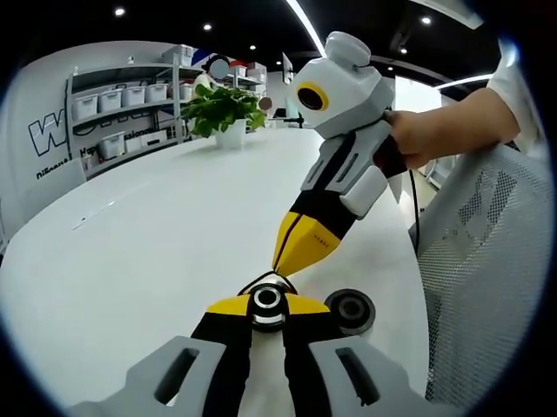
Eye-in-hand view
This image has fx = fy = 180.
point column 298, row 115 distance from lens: 190 cm
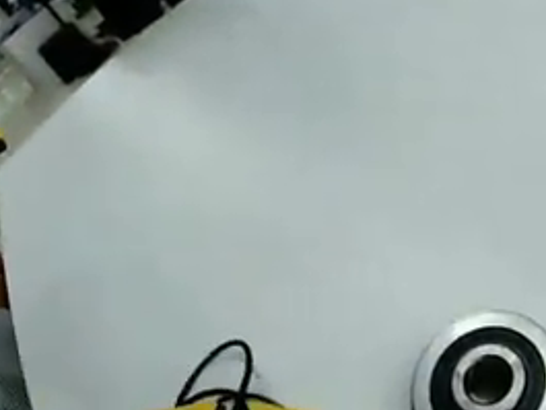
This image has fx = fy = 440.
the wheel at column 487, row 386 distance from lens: 10 cm
